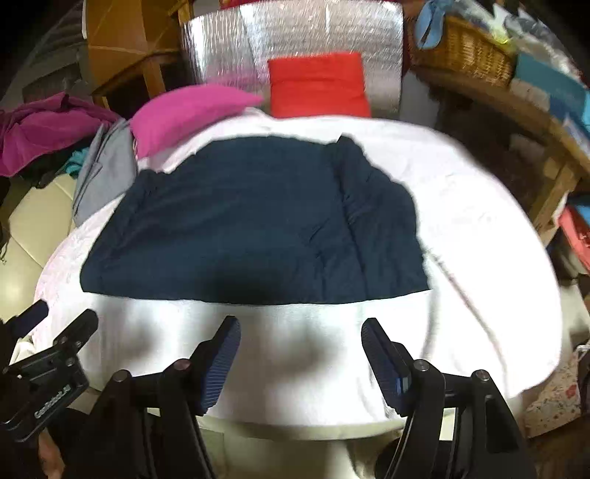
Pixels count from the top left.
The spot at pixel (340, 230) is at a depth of 23 cm.
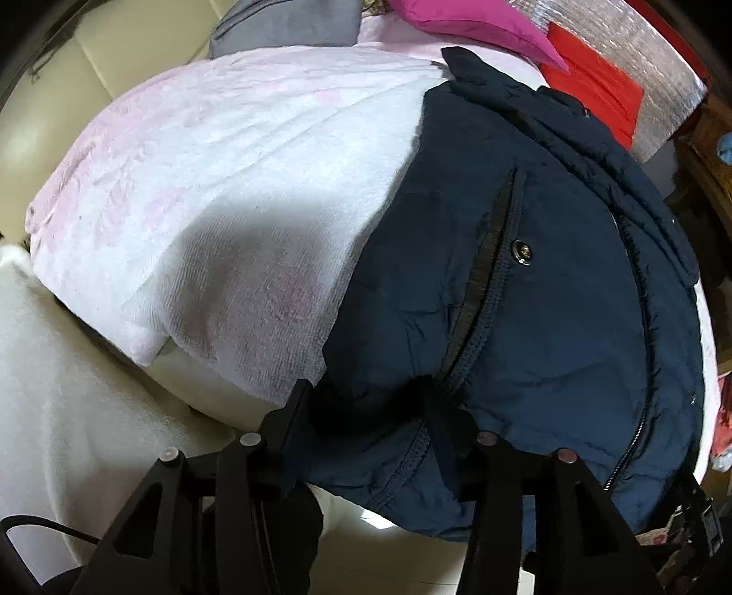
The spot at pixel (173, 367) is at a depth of 15 cm.
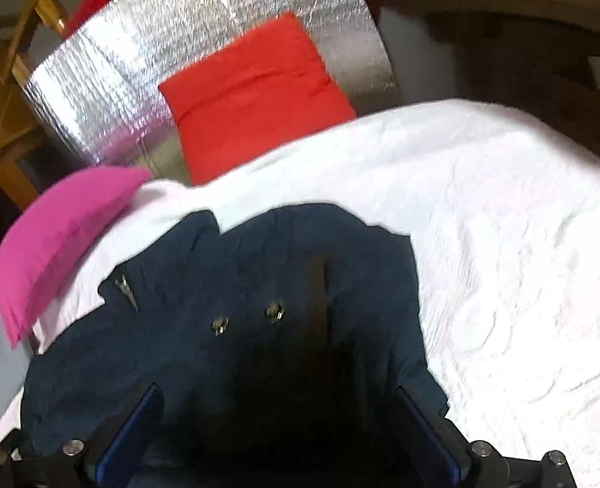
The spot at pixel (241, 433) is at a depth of 14 cm.
